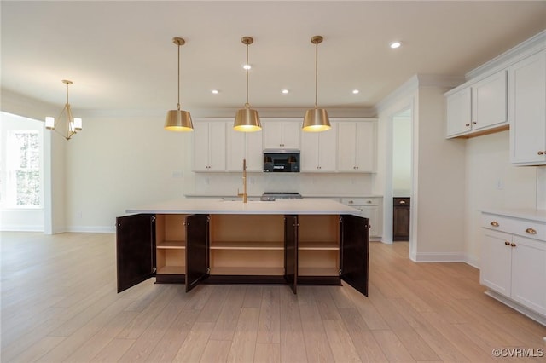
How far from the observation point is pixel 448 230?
11.4 feet

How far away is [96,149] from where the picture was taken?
525 cm

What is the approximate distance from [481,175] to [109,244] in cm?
585

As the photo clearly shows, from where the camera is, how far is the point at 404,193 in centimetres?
497

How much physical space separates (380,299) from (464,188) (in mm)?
2208

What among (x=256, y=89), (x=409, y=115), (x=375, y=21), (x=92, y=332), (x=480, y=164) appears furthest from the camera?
(x=409, y=115)

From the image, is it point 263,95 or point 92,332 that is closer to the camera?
point 92,332

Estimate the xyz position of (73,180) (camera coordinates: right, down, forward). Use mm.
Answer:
(-4322, -28, 5293)

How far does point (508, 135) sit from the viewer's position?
281 cm

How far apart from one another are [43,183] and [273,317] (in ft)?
18.5

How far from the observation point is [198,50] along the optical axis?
2732 mm

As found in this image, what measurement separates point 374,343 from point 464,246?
263 cm

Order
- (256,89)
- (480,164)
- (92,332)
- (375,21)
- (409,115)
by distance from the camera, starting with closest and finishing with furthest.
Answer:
1. (92,332)
2. (375,21)
3. (480,164)
4. (256,89)
5. (409,115)

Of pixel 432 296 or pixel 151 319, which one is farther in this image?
pixel 432 296

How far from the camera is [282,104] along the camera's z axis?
15.5 feet

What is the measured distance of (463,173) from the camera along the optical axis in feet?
11.2

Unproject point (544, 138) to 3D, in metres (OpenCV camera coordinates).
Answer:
(2.41, -0.38, 2.16)

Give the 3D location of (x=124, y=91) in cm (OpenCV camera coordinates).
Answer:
(-247, -150, 407)

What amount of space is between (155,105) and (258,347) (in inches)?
183

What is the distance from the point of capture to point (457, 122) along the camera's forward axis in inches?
125

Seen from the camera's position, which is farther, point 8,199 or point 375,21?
point 8,199

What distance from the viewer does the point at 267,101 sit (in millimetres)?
4602

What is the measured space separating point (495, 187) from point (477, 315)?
1.71 m
